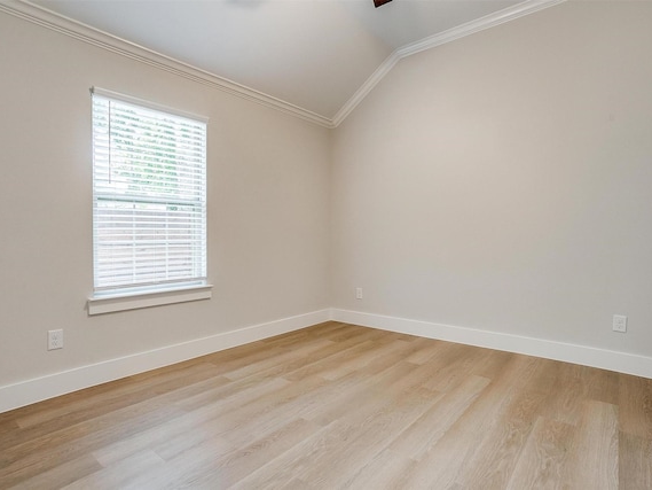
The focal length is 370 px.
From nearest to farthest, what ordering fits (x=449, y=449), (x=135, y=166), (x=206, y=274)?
(x=449, y=449), (x=135, y=166), (x=206, y=274)

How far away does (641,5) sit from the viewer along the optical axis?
8.42ft

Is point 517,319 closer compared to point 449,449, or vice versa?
point 449,449

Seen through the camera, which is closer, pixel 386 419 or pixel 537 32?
pixel 386 419

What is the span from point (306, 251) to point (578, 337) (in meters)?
2.67

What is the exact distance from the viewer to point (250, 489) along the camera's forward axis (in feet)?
4.86

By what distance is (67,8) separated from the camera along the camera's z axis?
228 cm

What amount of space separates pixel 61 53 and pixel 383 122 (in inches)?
111

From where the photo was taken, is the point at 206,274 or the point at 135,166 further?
the point at 206,274

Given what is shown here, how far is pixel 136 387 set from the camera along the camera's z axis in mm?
2495

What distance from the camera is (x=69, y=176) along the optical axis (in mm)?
2398

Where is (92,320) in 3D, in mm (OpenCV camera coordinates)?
(-1581, 512, 2519)

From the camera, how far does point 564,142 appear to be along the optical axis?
290 cm

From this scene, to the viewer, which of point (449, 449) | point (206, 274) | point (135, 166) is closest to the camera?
point (449, 449)

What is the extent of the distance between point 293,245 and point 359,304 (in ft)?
3.44

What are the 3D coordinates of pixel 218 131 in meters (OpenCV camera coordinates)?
(-0.94, -0.99, 3.23)

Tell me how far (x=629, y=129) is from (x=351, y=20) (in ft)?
7.82

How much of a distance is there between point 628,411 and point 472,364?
996mm

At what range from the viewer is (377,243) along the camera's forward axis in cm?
407

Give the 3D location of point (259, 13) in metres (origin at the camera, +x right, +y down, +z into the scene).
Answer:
(-0.50, -1.75, 2.77)

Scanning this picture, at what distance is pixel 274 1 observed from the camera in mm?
2748

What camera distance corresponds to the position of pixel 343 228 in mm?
4367

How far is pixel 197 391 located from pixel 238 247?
4.56 feet
